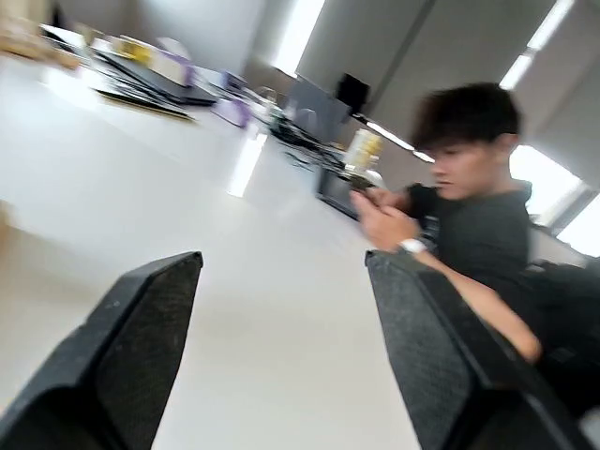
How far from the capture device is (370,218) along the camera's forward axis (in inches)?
21.71

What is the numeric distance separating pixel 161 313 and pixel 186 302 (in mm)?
17

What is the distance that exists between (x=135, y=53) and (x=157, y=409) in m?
0.952

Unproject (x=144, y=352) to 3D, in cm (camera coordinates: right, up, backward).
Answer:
(-3.4, -2.5, -6.5)

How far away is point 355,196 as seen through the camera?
0.588 metres

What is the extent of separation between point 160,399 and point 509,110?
825 millimetres

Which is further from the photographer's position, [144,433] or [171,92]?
[171,92]

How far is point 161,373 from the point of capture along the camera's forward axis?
0.238 feet

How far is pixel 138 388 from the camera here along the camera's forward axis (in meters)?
0.063

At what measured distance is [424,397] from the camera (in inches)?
2.54

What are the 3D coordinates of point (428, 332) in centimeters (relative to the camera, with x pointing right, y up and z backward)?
(3.0, -2.0, -6.3)

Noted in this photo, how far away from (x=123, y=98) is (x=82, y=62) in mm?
169

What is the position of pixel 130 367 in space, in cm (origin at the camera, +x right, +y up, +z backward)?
(-3.4, -2.7, -6.0)

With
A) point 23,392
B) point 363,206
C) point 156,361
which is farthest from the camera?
point 363,206

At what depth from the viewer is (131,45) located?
74.4 cm

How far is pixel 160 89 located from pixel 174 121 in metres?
0.134

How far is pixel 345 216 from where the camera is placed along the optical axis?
2.235 feet

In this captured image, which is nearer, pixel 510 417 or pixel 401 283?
pixel 510 417

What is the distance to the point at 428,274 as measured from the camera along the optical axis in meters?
0.071

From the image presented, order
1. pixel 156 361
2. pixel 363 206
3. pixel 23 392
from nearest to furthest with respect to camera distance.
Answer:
pixel 23 392 → pixel 156 361 → pixel 363 206

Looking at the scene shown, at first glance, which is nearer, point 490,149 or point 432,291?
point 432,291

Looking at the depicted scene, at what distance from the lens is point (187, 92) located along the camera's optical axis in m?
0.757
